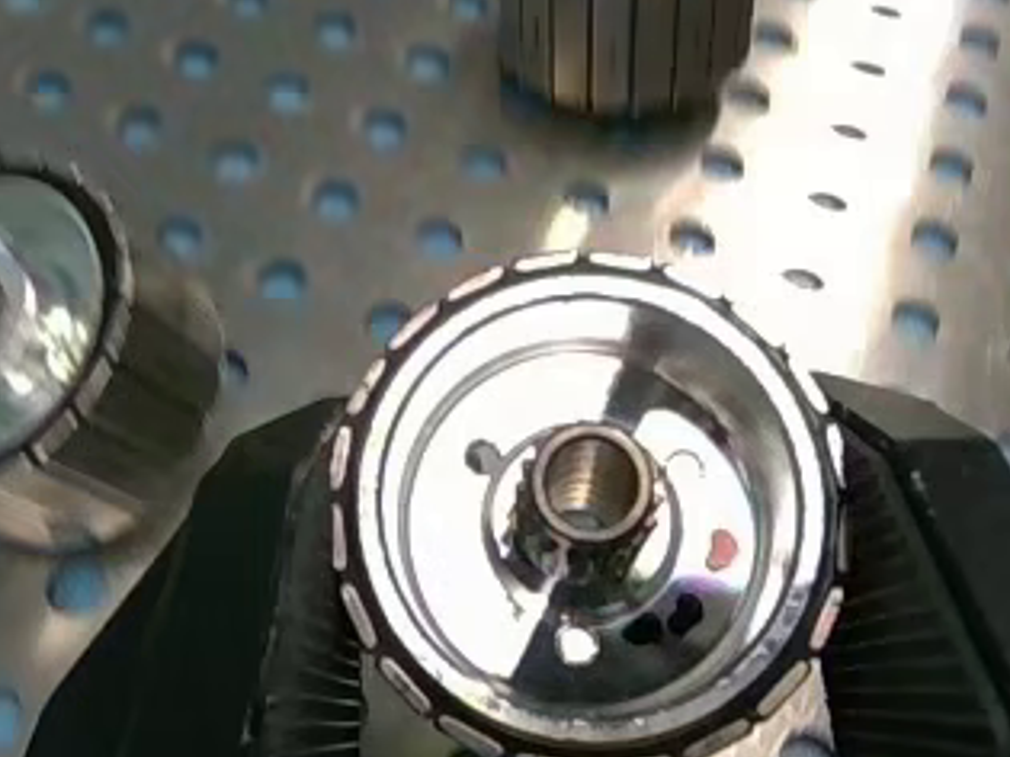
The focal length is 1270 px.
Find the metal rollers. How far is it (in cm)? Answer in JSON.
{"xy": [581, 514], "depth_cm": 9.5}
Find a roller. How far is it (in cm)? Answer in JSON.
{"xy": [14, 348], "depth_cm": 12.8}
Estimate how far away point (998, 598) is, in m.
0.07
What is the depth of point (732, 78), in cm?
19.9
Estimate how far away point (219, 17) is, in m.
0.20
